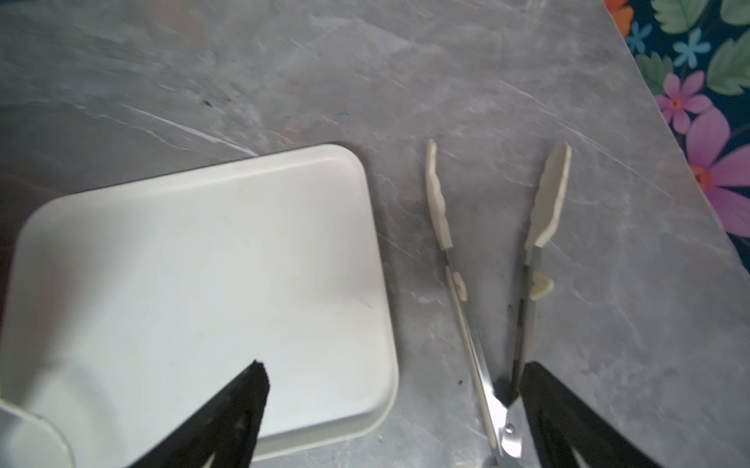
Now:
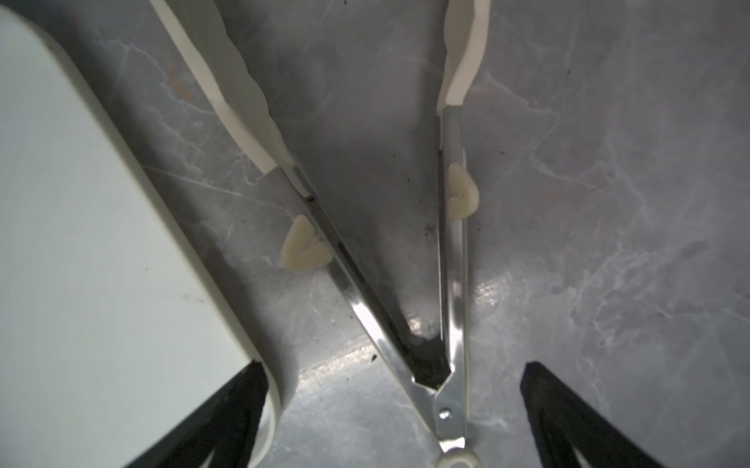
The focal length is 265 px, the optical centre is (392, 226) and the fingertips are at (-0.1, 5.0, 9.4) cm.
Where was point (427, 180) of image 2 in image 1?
[513, 279]
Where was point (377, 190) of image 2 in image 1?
[485, 277]
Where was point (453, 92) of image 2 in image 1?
[539, 241]
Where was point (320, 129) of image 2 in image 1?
[462, 239]
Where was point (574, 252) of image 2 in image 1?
[595, 349]
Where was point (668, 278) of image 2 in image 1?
[657, 388]
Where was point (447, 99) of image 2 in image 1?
[535, 243]
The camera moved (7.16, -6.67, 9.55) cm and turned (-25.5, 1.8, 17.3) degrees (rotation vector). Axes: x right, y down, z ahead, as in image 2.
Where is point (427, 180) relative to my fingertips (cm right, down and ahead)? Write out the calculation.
Match in image 1: (513, 279)
Lens distortion: small
Without the rotation = (513, 279) rotated by (25.5, -1.8, -17.3) degrees = (500, 122)
Shift in x = 500 - 427 = 73 px
Pixels from centre = 500 - 392 = 108 px
Depth = (focal length × move right - pixels from centre × move ahead) / shift = (265 × 7.16 - 108 × 9.55) / 73 = (1897.4 - 1031.4) / 73 = 866 / 73 = 11.9 cm
Right of the camera ≈ 1.6 cm
Down from the camera ≈ -1.9 cm
From the fingertips = (right, down, depth) - fingertips = (1.6, -1.9, 11.9) - (-0.1, 5.0, 9.4) = (1.7, -6.9, 2.5) cm
Would closing now pinch that exact spot? no
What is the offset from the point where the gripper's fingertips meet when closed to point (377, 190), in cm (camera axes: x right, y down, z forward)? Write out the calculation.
Match in image 1: (485, 277)
Lens distortion: small
Without the rotation = (485, 277) rotated by (25.5, -1.8, -17.3) degrees = (472, 129)
Shift in x = 472 - 377 = 95 px
Pixels from centre = 472 - 392 = 80 px
Depth = (focal length × move right - pixels from centre × move ahead) / shift = (265 × 7.16 - 80 × 9.55) / 95 = (1897.4 - 764) / 95 = 1133.4 / 95 = 11.9 cm
Right of the camera = (x - centre x) × depth / focal length = (377 - 392) × 11.9 / 265 = -0.7 cm
Down from the camera = (y - centre y) × depth / focal length = (190 - 226) × 11.9 / 265 = -1.6 cm
From the fingertips = (right, down, depth) - fingertips = (-0.7, -1.6, 11.9) - (-0.1, 5.0, 9.4) = (-0.6, -6.6, 2.5) cm
Would closing now pinch that exact spot? no
